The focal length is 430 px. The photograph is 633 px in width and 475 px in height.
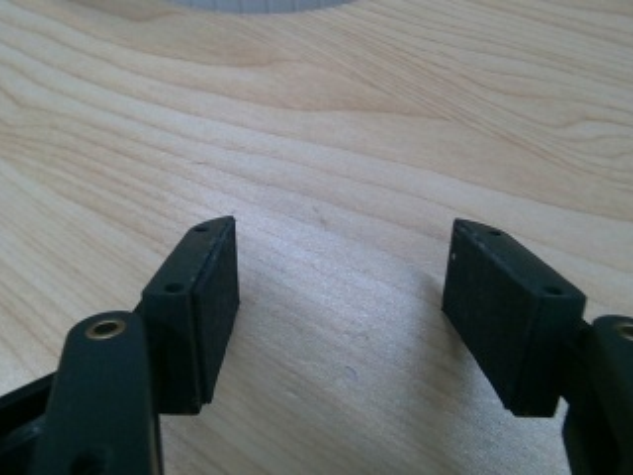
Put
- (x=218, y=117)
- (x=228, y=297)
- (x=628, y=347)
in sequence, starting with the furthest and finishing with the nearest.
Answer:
(x=218, y=117) > (x=228, y=297) > (x=628, y=347)

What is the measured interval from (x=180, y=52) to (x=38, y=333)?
0.10m

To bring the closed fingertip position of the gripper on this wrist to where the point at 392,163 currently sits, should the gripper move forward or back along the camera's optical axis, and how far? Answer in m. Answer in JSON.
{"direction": "forward", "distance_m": 0.018}

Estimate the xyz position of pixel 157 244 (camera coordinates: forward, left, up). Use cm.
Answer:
(11.5, 4.3, -0.2)

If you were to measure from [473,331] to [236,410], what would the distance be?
2.10 inches

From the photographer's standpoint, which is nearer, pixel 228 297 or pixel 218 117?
pixel 228 297

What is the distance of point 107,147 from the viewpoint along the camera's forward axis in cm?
13.0

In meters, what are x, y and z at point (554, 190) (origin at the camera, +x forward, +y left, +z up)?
(0.127, -0.070, 0.014)

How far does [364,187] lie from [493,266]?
2.16 inches

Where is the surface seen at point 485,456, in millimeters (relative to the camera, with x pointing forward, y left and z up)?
(92, -36, -47)

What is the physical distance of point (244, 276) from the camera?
11.1cm

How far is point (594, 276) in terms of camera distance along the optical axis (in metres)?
0.11

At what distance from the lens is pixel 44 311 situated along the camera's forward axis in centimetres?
10.5

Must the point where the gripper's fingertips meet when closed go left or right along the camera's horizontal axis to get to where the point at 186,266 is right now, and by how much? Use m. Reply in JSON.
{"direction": "left", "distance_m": 0.029}

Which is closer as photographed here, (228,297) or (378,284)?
(228,297)

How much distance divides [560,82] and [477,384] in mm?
112

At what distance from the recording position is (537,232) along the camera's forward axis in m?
0.12

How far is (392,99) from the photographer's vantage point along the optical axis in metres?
0.14

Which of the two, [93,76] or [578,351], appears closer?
[578,351]

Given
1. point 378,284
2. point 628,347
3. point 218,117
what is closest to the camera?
point 628,347

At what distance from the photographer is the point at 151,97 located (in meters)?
0.14

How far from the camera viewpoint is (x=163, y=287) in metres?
0.07

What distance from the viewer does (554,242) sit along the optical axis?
0.12 metres

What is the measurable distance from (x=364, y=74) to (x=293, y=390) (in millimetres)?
107

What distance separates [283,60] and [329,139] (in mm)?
40

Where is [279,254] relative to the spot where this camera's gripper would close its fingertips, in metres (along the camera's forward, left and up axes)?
(0.001, 0.016, 0.002)

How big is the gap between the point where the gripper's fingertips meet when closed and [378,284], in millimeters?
11
